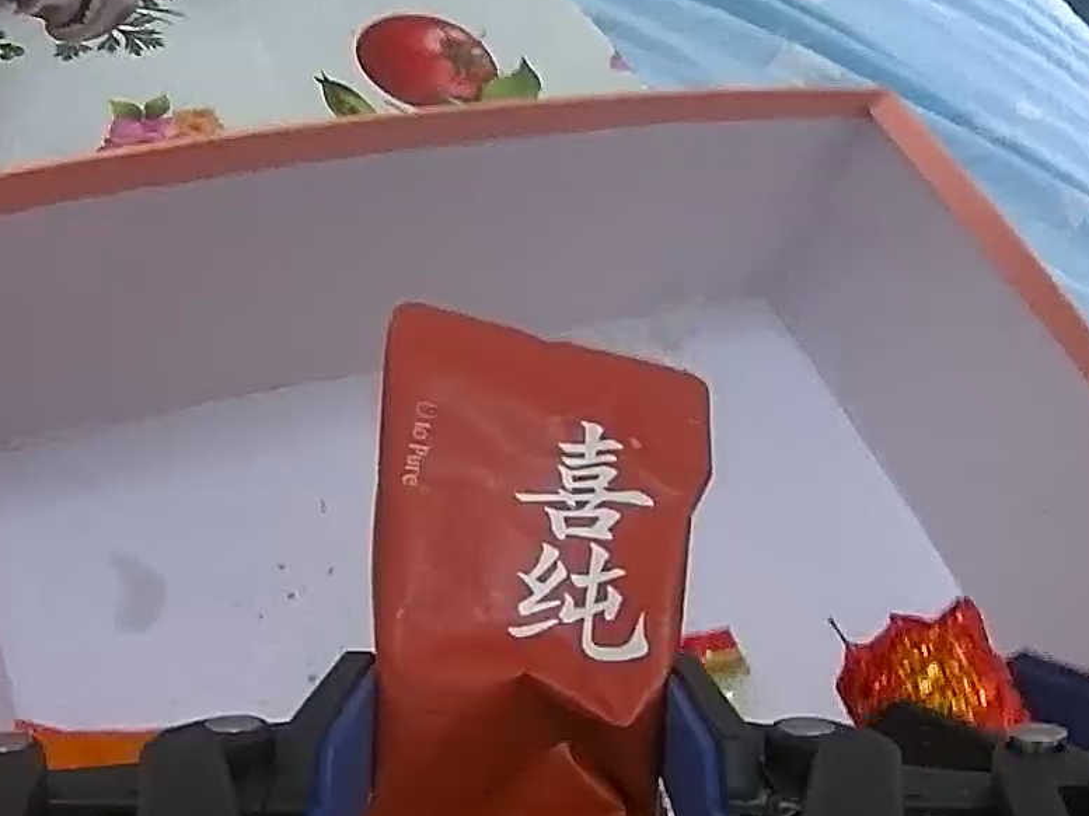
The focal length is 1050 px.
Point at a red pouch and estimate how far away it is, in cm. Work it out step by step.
Location: (538, 473)
Opposite edges: (375, 633), (669, 666)
Apparent size = √((669 - 375)² + (666 - 633)²) = 296 px
Physical size ≈ 4.2 cm
Distance from the camera = focal length × physical size / apparent size = 1050 × 4.2 / 296 = 14.9 cm
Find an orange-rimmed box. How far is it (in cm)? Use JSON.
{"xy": [133, 347], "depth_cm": 30.1}
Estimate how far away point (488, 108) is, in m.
0.292
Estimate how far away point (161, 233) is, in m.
0.269
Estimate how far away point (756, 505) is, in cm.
38.2
